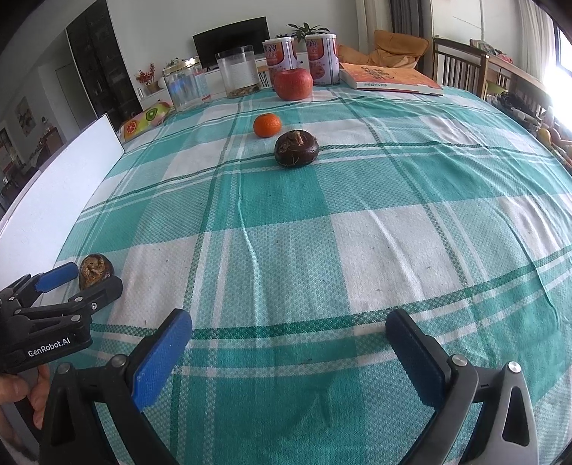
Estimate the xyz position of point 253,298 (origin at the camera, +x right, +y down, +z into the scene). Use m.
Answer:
(-0.019, 0.038, 0.131)

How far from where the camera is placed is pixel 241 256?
0.500 feet

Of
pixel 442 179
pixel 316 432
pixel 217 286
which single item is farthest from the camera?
pixel 442 179

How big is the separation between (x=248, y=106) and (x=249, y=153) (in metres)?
0.19

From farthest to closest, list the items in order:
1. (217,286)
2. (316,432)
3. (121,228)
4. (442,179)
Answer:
(121,228) > (442,179) > (217,286) > (316,432)

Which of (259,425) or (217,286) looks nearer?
(259,425)

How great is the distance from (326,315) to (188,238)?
0.396 ft

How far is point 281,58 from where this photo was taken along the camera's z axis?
14.51 inches

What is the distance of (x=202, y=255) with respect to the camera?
0.16 m

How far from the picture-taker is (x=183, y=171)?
251 millimetres

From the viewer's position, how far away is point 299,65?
400 mm

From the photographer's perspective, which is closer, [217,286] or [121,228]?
[217,286]

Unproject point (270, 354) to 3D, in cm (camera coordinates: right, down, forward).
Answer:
(-0.8, 6.3, 10.7)

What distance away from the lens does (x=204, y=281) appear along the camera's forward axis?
0.14m

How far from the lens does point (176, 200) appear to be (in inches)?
8.31

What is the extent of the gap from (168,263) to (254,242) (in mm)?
69

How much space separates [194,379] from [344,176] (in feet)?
0.62

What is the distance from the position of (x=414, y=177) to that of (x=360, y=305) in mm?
136

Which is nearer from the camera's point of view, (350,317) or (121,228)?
(350,317)

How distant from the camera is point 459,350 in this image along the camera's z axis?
0.286 feet

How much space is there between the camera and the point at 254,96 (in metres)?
0.42

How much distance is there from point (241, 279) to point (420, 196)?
0.507ft

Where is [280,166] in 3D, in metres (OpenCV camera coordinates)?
(-0.005, -0.064, 0.219)
